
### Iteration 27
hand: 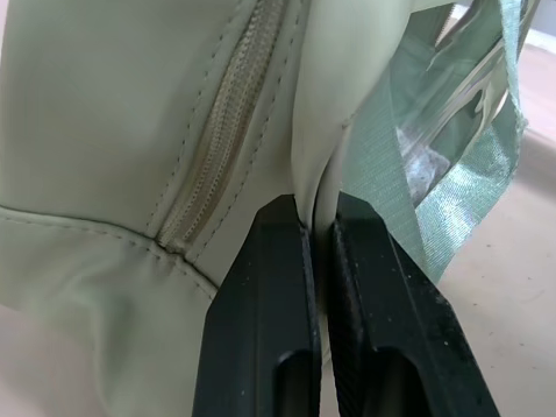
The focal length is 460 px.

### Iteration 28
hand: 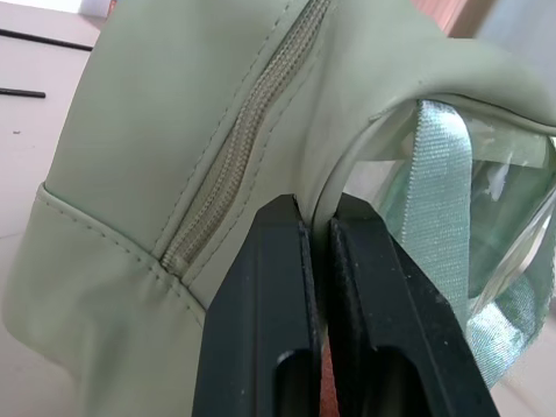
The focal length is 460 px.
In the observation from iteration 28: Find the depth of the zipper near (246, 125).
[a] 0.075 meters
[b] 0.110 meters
[b]
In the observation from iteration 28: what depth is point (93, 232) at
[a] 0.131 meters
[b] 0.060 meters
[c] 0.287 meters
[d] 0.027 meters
[a]
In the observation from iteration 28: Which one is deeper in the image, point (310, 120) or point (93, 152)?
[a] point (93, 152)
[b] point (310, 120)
[a]
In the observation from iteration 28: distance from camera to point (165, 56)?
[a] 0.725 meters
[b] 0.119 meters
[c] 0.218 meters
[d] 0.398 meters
[b]
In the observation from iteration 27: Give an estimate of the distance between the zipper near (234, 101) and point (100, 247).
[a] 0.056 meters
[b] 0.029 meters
[a]
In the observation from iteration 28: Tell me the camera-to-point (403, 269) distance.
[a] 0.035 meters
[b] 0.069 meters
[b]
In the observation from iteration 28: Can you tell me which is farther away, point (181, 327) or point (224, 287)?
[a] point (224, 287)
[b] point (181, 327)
[b]
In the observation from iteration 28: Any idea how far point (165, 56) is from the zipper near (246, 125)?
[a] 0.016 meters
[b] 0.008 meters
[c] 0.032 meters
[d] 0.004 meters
[c]
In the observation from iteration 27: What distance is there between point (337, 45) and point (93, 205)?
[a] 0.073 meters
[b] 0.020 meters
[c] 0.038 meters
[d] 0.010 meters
[a]
